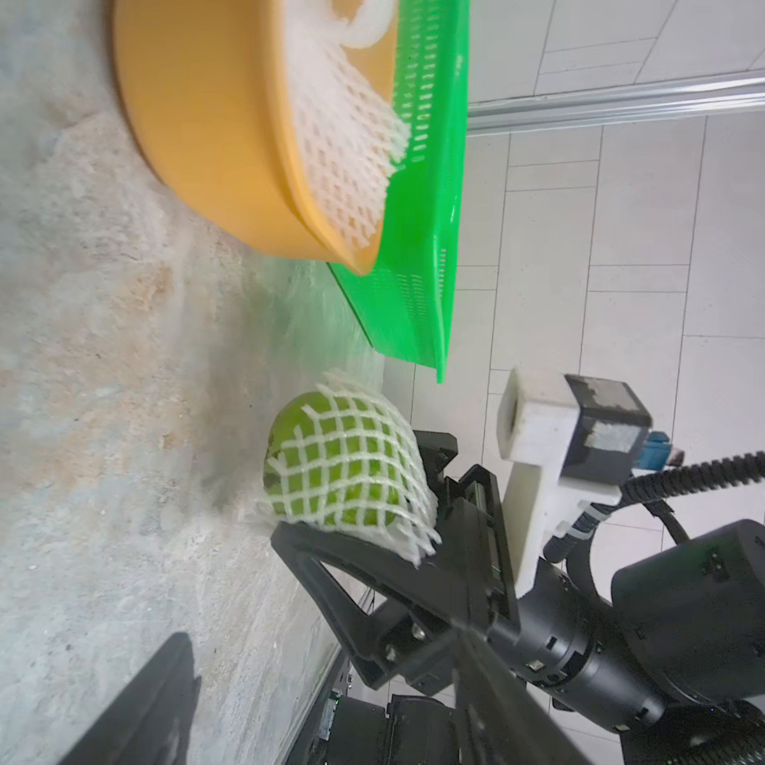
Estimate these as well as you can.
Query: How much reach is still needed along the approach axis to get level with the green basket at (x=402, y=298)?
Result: 0.298 m from the fingertips.
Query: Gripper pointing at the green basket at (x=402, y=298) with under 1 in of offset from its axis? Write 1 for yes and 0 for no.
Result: 0
